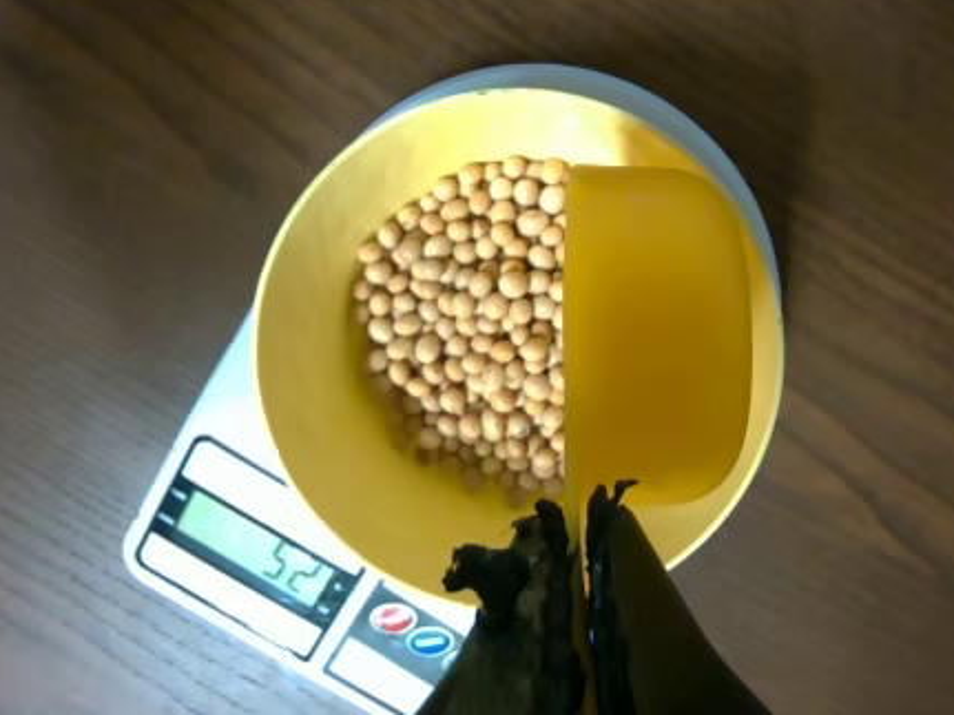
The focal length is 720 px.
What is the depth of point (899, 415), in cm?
24.8
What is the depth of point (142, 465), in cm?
24.8
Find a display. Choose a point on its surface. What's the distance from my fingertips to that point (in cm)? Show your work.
Where the fingertips would meet: pixel (553, 576), depth ≈ 9.5 cm
Display: pixel (215, 525), depth ≈ 23.2 cm
Ahead = object depth − fingertip depth = 23.2 − 9.5 = 13.7 cm
Right of the fingertips ≈ -11.0 cm
Down from the fingertips ≈ 3.4 cm
Distance = √(ahead² + right² + down²) = √(13.7² + (-11.0)² + 3.4²) = 17.9 cm
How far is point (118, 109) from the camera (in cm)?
23.4
